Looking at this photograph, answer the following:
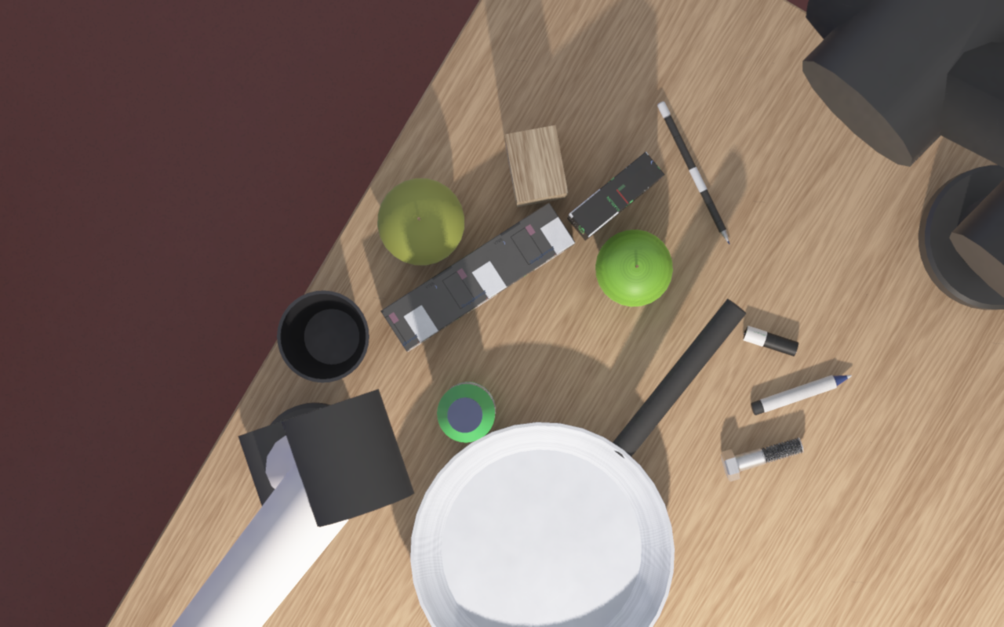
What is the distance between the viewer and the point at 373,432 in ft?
4.298

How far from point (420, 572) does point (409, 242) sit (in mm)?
301

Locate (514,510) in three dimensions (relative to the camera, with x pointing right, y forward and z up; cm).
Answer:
(1.1, 173.0, -18.4)

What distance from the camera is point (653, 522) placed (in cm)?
170.7

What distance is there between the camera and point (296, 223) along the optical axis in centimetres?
234.9

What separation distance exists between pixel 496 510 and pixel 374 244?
0.273m

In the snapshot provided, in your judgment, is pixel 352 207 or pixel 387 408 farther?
pixel 352 207

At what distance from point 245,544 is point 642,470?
0.433 m

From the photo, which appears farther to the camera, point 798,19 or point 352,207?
point 352,207

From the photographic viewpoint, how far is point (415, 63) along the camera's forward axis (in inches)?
92.61

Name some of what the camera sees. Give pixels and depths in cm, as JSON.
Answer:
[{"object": "pan", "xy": [554, 520], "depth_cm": 173.0}, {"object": "battery", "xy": [770, 341], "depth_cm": 172.2}]

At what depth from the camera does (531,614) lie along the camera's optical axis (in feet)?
5.672

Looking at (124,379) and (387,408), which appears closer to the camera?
(387,408)

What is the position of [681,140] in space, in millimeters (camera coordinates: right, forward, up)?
(167, 1732, 161)

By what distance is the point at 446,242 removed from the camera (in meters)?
1.677

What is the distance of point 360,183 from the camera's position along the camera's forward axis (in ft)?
7.710

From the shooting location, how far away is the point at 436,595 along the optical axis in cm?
170.9

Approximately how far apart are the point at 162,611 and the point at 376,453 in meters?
0.516
